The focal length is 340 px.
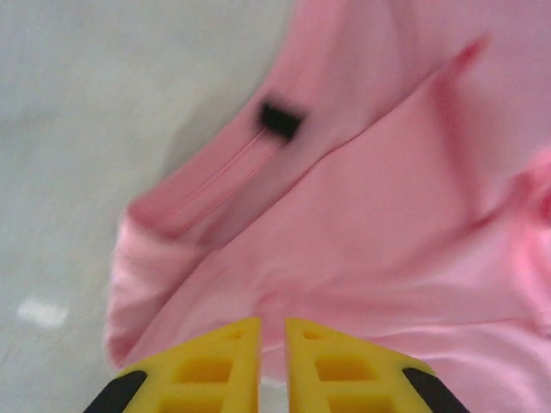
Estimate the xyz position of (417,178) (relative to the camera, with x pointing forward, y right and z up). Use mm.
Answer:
(173, 75, 15)

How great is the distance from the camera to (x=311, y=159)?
6.20 inches

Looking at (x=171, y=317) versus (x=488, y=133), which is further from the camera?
(x=488, y=133)

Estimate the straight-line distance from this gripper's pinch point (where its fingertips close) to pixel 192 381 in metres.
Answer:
0.028

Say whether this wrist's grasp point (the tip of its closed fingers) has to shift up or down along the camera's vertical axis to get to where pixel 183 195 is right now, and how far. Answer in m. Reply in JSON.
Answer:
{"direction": "up", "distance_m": 0.040}

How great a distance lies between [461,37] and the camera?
171 millimetres

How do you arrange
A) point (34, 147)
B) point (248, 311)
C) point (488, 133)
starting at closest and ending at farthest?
point (34, 147)
point (248, 311)
point (488, 133)

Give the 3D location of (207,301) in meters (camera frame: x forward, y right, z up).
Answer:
(0.149, -0.028, -0.041)

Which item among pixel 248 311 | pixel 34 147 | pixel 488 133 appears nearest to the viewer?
pixel 34 147

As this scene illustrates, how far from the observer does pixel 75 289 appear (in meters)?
0.138

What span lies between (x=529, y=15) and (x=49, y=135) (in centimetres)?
24.2

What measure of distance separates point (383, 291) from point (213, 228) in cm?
9.3

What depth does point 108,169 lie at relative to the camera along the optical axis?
0.442 feet

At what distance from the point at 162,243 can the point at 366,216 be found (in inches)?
3.79

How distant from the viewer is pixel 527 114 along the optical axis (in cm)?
18.5

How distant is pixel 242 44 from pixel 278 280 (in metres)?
0.105

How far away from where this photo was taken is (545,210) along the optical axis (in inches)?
7.52

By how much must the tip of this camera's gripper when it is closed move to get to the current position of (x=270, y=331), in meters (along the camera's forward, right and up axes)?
(0.067, -0.001, -0.024)

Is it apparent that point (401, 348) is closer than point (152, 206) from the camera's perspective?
No

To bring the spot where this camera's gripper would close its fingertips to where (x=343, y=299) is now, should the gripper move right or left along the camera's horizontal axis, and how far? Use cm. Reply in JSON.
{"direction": "right", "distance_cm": 3.6}

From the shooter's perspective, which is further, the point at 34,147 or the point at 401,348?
the point at 401,348

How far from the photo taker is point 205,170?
14.3 centimetres

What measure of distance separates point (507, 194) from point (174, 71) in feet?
0.606

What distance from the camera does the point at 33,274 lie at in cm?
13.2

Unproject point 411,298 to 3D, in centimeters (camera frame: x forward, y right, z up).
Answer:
(17.7, 7.5, -4.8)

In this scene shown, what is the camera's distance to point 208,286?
0.148 m

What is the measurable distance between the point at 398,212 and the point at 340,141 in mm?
47
